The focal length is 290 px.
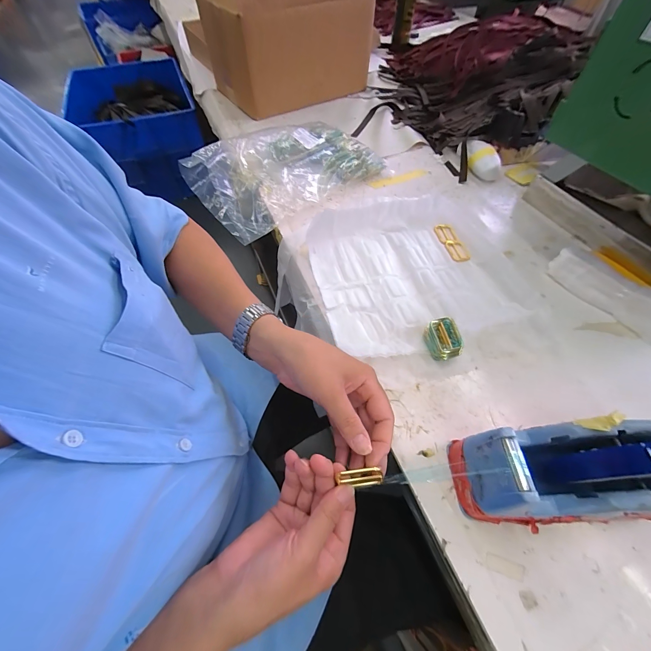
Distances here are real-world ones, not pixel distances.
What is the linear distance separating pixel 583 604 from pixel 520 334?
0.890ft

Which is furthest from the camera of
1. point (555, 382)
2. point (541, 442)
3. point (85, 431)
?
point (555, 382)

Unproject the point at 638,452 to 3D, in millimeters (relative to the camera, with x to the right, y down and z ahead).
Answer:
(247, 100, 232)

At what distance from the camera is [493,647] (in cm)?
24.2

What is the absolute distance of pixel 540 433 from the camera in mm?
278

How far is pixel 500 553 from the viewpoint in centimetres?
27.4

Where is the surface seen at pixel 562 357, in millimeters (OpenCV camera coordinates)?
(310, 42, 383)

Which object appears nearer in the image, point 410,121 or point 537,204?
point 537,204

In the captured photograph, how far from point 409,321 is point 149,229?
0.332m

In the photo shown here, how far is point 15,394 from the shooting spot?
0.530 ft

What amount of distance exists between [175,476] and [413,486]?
0.743 ft

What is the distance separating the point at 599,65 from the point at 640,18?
3.8 centimetres

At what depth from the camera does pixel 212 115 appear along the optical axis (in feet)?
2.702

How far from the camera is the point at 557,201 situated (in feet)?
1.756

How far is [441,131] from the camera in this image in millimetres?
691

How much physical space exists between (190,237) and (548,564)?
514 mm

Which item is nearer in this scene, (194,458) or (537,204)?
(194,458)

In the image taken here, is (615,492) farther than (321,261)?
No

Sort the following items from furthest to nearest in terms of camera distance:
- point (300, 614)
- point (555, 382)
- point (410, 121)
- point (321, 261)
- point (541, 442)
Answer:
point (410, 121) > point (321, 261) > point (555, 382) > point (300, 614) > point (541, 442)

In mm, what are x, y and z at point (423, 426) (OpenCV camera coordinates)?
(113, 117, 339)

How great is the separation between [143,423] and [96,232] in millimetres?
150

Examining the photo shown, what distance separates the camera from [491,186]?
1.982ft

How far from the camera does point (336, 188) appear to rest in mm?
580
